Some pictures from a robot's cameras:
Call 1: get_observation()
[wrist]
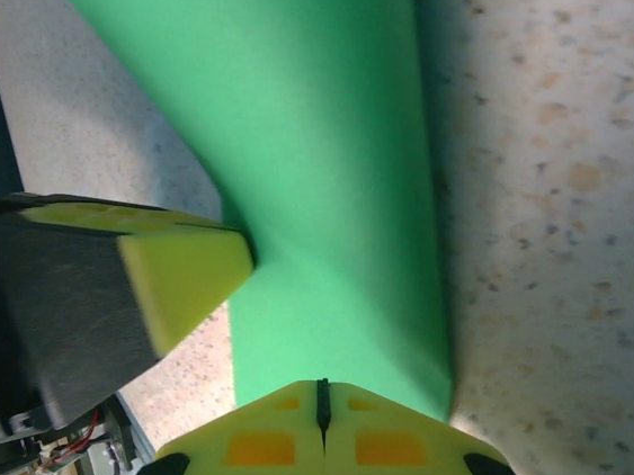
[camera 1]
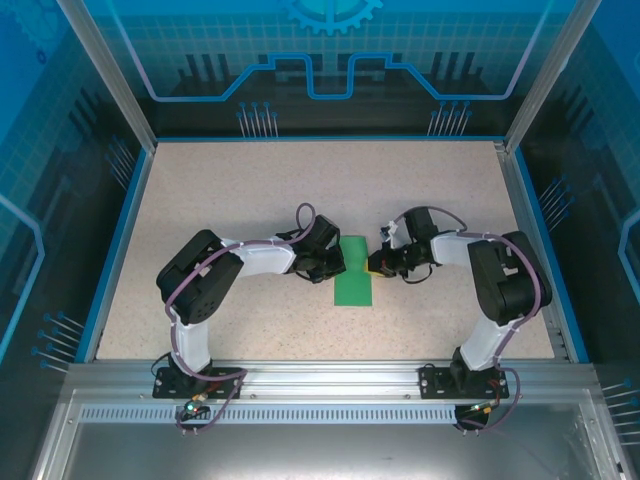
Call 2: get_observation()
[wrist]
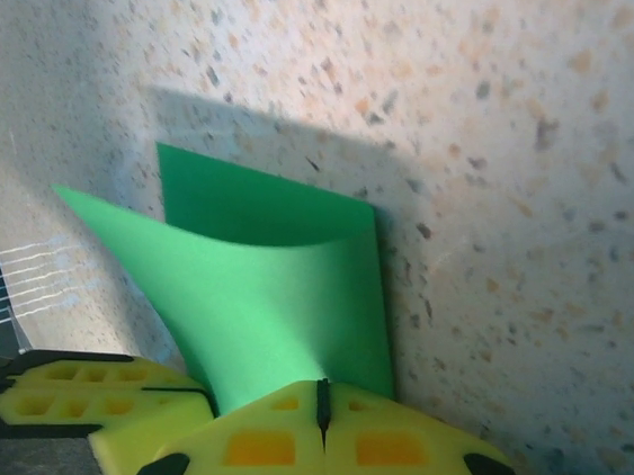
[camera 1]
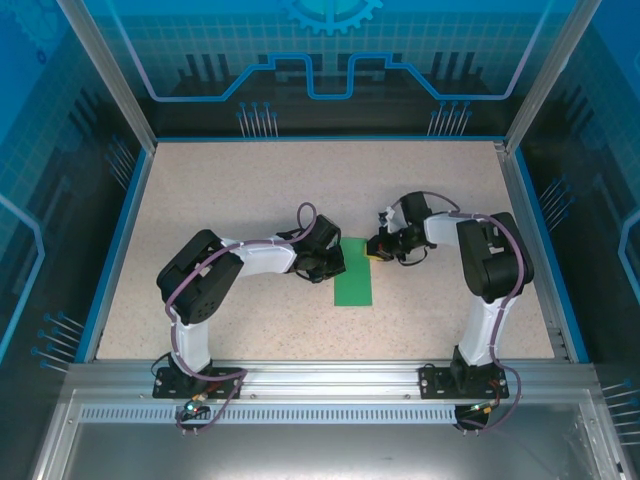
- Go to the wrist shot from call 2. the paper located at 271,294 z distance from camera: 4.0in
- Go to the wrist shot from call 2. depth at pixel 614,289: 2.1in
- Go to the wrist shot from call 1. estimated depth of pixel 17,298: 4.3in
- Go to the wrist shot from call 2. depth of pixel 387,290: 3.2in
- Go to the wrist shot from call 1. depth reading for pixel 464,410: 3.5in
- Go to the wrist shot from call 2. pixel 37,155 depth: 10.3in
